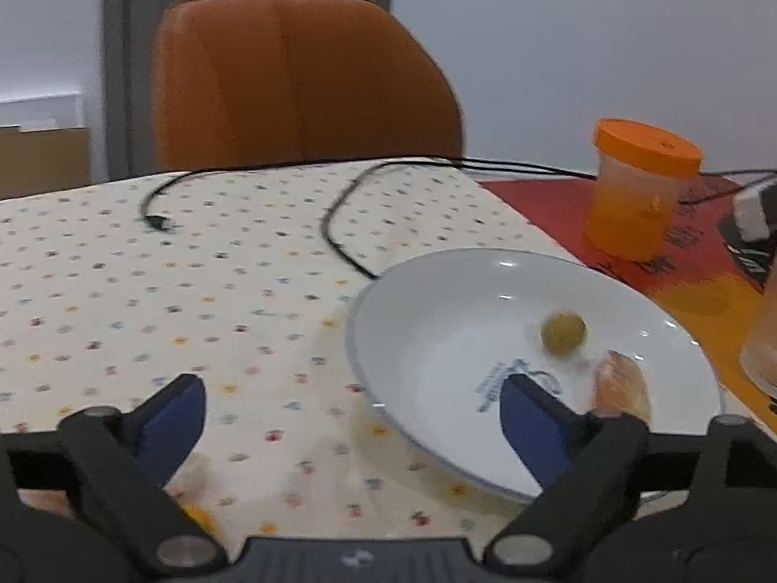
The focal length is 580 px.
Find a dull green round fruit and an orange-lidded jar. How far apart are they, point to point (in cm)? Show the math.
Dull green round fruit: at (561, 329), depth ≈ 32.8 cm
Orange-lidded jar: at (646, 164), depth ≈ 42.9 cm
Gap in the image plane ≈ 16.5 cm
Depth gap = 42.9 − 32.8 = 10.1 cm
Distance = √(gap in the image plane² + depth gap²) = √(16.5² + 10.1²) = 19.3 cm
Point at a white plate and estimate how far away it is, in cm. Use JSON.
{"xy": [437, 332], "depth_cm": 33.6}
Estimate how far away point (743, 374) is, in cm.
34.1
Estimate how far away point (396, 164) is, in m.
0.595
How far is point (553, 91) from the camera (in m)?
1.161
